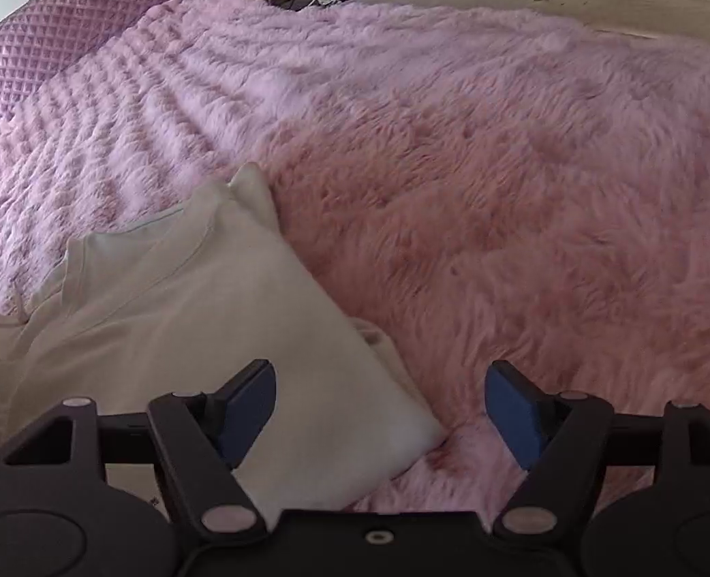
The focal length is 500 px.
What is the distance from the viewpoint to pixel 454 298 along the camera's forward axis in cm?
19.9

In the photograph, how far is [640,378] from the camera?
0.446 feet

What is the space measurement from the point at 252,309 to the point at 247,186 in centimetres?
14.6

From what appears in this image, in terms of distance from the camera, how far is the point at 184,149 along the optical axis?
20.08 inches

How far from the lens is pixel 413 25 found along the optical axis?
0.547 m

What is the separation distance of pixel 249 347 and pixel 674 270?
0.175 meters

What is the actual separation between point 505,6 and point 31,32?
71.52 inches

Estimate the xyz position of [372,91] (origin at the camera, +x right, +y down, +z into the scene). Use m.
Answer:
(0.013, -0.153, 0.373)

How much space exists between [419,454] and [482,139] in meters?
0.169

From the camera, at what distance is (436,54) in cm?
37.9

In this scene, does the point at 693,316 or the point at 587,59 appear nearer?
the point at 693,316

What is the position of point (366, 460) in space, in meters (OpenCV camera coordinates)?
(0.004, 0.059, 0.168)

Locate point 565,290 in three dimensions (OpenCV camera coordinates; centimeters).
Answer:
(7.8, 0.1, 17.6)

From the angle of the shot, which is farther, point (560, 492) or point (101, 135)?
point (101, 135)

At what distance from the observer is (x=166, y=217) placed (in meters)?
0.396

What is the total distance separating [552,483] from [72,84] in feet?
6.001

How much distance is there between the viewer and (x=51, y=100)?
1.394 m

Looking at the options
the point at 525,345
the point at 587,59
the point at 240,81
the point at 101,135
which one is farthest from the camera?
the point at 101,135

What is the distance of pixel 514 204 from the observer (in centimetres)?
21.6

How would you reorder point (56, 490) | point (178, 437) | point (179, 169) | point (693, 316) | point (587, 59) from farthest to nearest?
point (179, 169) → point (587, 59) → point (693, 316) → point (178, 437) → point (56, 490)

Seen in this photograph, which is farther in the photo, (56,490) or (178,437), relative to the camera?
(178,437)

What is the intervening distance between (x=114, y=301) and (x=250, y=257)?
0.135 metres

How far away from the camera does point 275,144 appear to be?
15.04 inches
